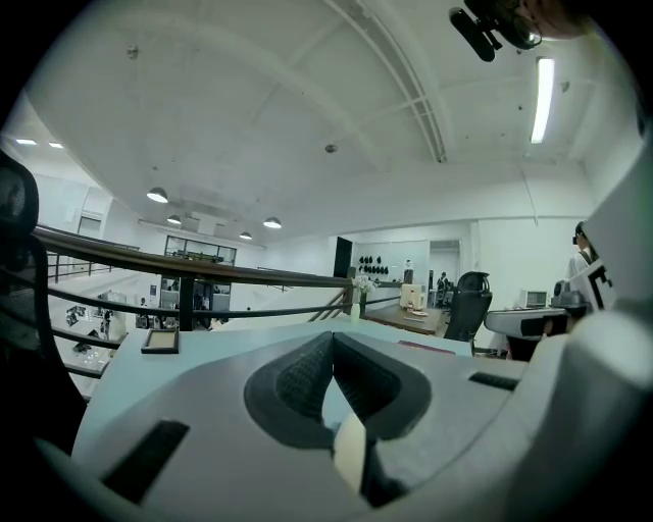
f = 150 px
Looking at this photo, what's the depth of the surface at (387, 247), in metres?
4.598 metres.
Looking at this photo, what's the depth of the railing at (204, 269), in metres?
0.546 metres.
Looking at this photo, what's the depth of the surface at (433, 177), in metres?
2.379 metres.
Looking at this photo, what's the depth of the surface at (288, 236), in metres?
4.672 metres.
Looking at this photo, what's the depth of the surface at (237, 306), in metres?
5.728 metres.
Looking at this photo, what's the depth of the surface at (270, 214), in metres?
4.875 metres.
